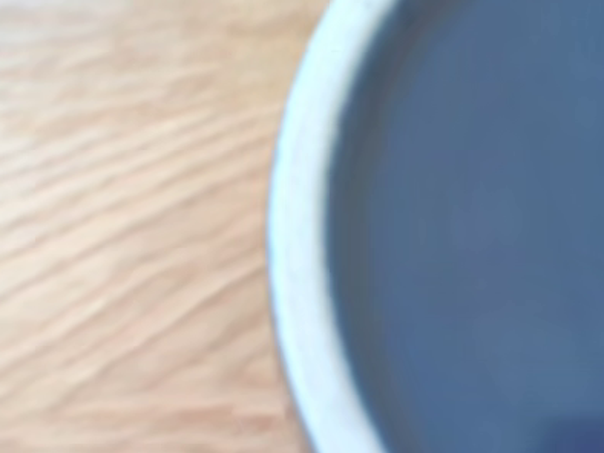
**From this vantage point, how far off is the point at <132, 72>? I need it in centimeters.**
Around 21.2 cm.

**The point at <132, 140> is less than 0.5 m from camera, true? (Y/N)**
Y.

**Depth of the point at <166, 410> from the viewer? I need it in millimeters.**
Close to 188 mm.

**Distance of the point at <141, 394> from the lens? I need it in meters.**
Somewhere near 0.189 m.

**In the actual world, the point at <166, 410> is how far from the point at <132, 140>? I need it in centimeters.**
Roughly 6.1 cm in a straight line.

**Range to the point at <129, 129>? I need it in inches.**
It's roughly 8.2 in from the lens.

